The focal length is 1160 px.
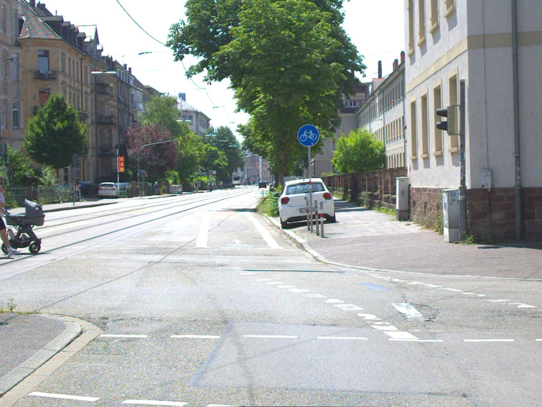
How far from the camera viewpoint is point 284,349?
1054cm

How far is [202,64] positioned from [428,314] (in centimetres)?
5322

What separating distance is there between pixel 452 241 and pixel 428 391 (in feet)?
53.2

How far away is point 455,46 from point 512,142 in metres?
4.23

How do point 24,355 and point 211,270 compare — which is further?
point 211,270

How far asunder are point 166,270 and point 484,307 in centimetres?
715

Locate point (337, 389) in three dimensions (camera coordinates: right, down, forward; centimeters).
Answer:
(49, 137, 860)

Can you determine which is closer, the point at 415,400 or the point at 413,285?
the point at 415,400

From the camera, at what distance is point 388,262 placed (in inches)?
843

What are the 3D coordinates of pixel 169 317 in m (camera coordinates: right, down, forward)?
(-1.10, 1.24, 12.68)

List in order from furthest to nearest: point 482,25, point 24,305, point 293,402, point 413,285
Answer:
point 482,25 > point 413,285 > point 24,305 > point 293,402

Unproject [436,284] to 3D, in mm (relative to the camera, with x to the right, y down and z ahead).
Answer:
(2405, 1169, 16881)

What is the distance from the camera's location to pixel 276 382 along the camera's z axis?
8.85 meters

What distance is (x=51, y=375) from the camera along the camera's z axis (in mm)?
9164

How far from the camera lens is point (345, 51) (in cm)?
6217

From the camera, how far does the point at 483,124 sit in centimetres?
2317

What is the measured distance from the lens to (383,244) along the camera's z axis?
2565 centimetres

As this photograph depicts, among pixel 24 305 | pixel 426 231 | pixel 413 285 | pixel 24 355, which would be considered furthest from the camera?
pixel 426 231

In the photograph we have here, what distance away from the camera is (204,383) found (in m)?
8.85

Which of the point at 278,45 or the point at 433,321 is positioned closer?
the point at 433,321

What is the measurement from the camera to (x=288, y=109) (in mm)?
52681

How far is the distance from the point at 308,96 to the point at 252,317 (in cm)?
3812

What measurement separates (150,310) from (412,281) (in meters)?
5.72
